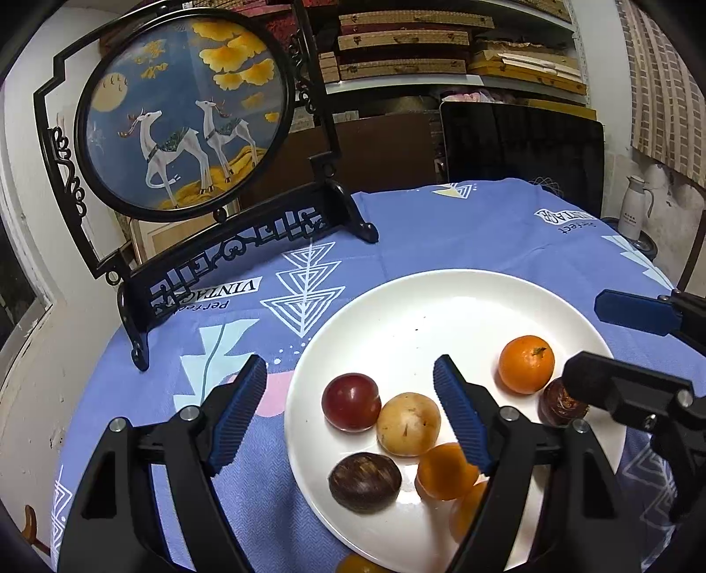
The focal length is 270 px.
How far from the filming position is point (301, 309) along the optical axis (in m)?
0.30

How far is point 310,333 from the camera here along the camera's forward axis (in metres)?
0.27

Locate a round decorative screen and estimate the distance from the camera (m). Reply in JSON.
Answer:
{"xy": [185, 110], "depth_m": 0.235}

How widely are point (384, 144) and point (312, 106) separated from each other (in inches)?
28.46

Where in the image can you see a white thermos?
(636, 207)

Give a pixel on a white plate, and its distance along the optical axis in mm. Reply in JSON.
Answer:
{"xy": [441, 300], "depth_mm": 251}

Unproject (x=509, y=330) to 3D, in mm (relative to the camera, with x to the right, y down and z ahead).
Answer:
(146, 37, 215)

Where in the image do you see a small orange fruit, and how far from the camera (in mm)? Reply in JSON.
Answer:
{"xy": [444, 472], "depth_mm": 114}

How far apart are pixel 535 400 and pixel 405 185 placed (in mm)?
1033

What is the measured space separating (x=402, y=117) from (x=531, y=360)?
1041 mm

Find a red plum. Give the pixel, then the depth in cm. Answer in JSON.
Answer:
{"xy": [351, 400], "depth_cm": 15.7}

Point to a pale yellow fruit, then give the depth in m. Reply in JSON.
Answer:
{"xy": [408, 423], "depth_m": 0.142}

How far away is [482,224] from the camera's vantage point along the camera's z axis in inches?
14.93

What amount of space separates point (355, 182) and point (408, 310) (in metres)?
0.91

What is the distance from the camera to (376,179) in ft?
3.39

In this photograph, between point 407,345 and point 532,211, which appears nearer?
point 407,345

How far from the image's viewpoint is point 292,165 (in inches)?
39.24

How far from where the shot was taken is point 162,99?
209 millimetres

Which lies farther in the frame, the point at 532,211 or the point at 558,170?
the point at 558,170

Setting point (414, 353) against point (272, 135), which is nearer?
point (414, 353)

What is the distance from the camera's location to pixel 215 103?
9.90 inches

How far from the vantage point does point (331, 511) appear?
0.363 feet

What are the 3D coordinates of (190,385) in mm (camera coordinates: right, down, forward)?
(-164, 100, 234)
